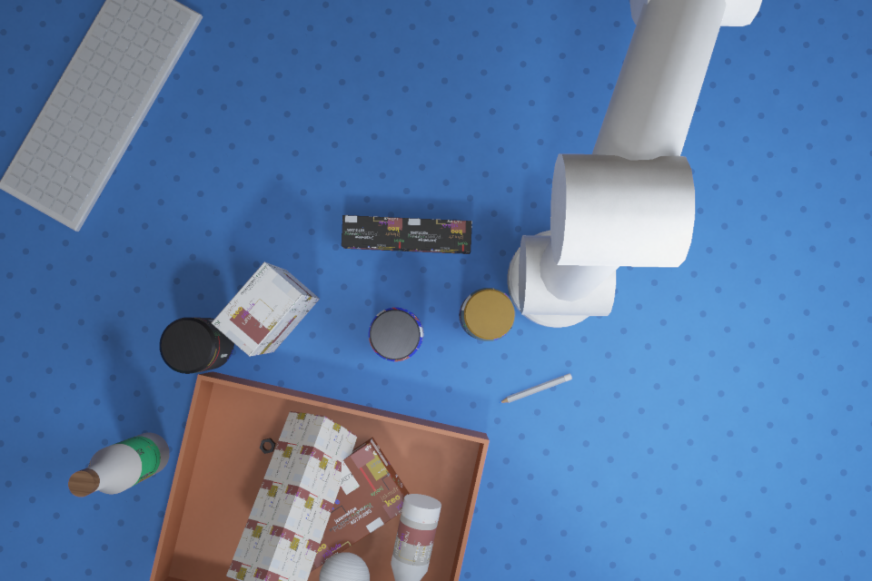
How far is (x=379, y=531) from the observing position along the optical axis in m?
1.209

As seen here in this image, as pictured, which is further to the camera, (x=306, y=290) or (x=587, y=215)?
(x=306, y=290)

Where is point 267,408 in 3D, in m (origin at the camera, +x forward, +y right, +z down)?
(1.216, -0.240, 0.167)

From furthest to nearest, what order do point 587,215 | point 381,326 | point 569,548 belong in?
point 569,548, point 381,326, point 587,215

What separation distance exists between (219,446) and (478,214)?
0.495 m

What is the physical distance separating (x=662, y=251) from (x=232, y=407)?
0.696 metres

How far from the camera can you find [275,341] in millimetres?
1164

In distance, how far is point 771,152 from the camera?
1234 mm

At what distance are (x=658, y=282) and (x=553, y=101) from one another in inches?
11.88

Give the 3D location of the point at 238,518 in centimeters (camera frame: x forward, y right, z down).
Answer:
(121.0, -27.9, 32.3)

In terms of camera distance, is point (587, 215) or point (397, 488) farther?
point (397, 488)

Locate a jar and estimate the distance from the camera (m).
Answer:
(395, 334), 1.106 m

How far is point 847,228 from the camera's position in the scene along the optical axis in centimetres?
122.9

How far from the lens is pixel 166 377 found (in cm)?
122.1

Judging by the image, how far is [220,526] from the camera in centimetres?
121.0

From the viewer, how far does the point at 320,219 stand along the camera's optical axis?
1230mm

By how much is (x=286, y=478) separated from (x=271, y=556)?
0.098 metres

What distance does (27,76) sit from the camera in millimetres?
1238

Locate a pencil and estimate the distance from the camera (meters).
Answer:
(537,388), 1.212 meters
